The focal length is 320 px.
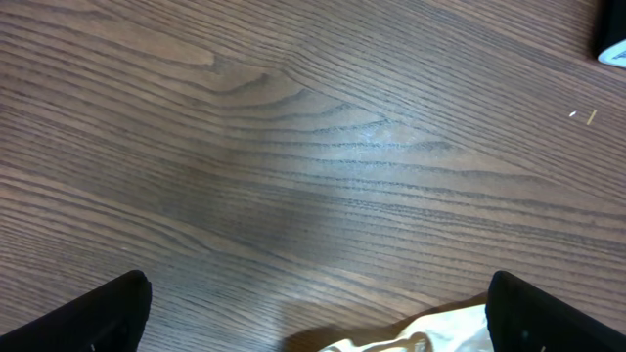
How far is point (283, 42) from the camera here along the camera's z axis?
0.233 metres

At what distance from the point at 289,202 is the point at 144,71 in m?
0.141

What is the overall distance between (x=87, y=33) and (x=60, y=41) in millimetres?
19

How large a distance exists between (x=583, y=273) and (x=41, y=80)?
0.447 metres

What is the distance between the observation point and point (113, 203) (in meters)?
0.230

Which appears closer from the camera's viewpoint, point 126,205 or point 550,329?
point 550,329

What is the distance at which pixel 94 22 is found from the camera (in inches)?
8.74

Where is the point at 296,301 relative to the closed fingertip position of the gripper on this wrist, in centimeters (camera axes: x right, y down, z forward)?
(-1.3, 6.3, 15.2)

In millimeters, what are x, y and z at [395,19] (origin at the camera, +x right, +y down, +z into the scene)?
(61, -119, 239)

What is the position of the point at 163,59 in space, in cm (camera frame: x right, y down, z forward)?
(-10.9, -8.5, 22.7)

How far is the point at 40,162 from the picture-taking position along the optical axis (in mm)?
224

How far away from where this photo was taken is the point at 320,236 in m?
0.245

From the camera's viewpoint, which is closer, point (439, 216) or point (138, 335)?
point (138, 335)

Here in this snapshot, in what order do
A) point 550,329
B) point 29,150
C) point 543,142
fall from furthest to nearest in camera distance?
1. point 543,142
2. point 29,150
3. point 550,329

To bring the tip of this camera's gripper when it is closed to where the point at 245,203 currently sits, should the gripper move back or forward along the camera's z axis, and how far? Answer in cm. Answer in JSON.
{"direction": "forward", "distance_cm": 14.3}

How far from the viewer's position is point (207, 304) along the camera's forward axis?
24.1 centimetres

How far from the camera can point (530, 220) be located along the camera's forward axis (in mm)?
259

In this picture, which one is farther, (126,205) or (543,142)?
(543,142)

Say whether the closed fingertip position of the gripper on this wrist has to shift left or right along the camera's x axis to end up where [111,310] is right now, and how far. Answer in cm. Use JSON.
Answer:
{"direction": "left", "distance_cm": 4.9}

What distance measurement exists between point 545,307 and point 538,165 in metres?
0.231

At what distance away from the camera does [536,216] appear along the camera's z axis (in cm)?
25.9

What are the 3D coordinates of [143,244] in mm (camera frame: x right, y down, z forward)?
(-127, 50, 233)

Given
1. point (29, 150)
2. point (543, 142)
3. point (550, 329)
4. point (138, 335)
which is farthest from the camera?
point (543, 142)

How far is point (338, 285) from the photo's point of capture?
9.81 inches

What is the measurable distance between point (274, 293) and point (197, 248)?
6.8 cm

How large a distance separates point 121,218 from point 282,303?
0.444 feet

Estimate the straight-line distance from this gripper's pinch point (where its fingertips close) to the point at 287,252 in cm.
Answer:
15.2
